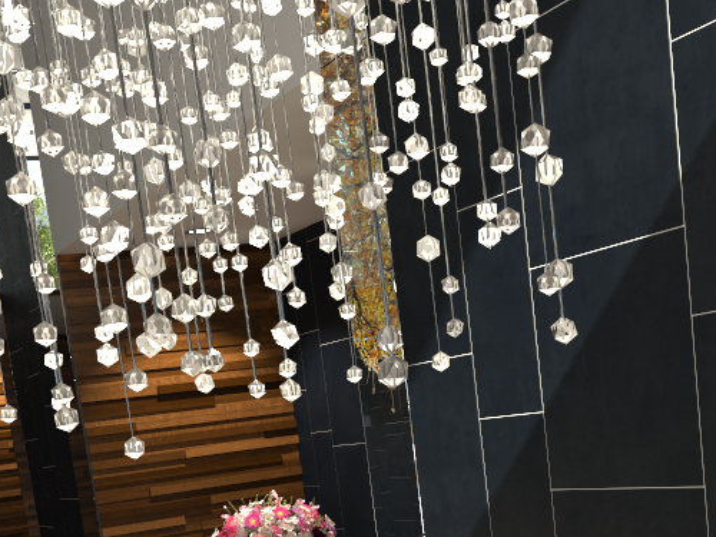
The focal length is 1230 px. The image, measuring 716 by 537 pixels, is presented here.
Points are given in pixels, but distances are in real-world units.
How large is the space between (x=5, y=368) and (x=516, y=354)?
223 inches

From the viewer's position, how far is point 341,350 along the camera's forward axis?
6888 mm

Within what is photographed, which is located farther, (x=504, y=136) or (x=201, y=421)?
(x=201, y=421)

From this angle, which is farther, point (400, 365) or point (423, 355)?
point (423, 355)

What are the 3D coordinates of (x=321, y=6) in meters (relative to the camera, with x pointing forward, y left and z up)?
(4.15, 0.11, 0.76)

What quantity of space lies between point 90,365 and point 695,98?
4773mm

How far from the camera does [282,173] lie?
2.78m

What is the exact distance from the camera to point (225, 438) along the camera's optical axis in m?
7.22

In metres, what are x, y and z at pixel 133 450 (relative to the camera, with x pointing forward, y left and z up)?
(2.19, 0.40, -0.31)

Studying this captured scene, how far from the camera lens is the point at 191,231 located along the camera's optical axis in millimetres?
6851

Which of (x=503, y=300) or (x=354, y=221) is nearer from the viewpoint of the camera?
(x=503, y=300)

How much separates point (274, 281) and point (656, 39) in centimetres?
123

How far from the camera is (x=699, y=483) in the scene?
2.73 meters

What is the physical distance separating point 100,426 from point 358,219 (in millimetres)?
3358

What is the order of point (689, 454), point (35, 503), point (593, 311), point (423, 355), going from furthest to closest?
point (35, 503), point (423, 355), point (593, 311), point (689, 454)

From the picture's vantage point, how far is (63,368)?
7.04 metres

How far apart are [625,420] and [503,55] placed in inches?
38.3

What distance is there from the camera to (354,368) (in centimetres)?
282

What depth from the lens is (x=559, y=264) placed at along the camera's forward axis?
2.17 m

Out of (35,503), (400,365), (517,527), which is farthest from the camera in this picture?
(35,503)

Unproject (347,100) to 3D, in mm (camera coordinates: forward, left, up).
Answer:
(4041, 34, 481)

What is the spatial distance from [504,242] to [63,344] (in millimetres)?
4181

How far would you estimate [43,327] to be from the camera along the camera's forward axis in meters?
1.95
